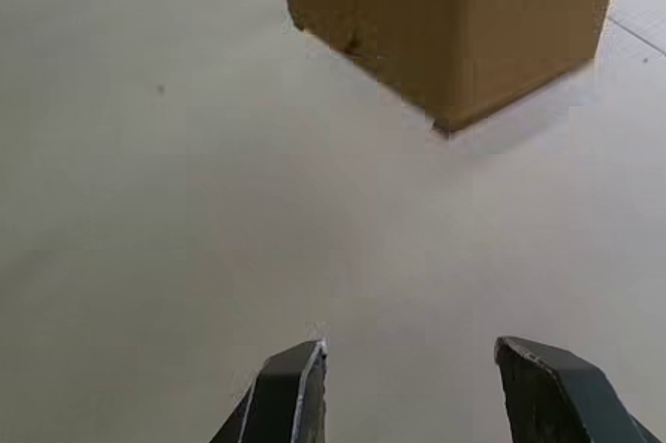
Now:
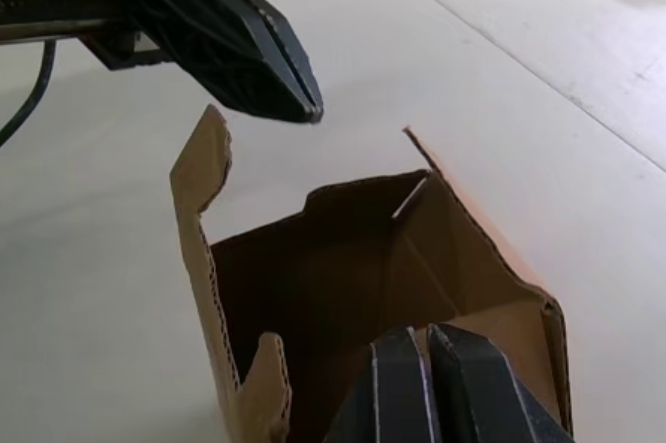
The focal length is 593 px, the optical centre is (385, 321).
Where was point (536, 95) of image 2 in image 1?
out of view
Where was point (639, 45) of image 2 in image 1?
out of view
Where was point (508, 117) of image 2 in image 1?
out of view
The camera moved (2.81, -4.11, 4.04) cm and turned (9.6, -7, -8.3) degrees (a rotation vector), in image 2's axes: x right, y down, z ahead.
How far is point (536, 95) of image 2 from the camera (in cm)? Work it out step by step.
Same point in image 1: out of view, so can't triangulate
Estimated depth ≈ 33.7 cm
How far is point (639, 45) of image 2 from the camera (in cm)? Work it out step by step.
Same point in image 1: out of view, so can't triangulate
Estimated depth ≈ 36.9 cm
